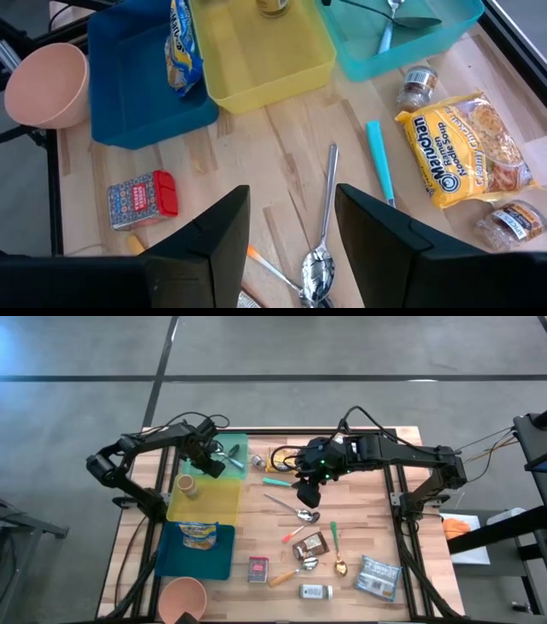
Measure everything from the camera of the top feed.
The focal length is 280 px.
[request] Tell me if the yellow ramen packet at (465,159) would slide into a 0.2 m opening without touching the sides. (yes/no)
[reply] Yes
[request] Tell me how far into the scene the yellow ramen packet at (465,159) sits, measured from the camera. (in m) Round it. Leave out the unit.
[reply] 0.33
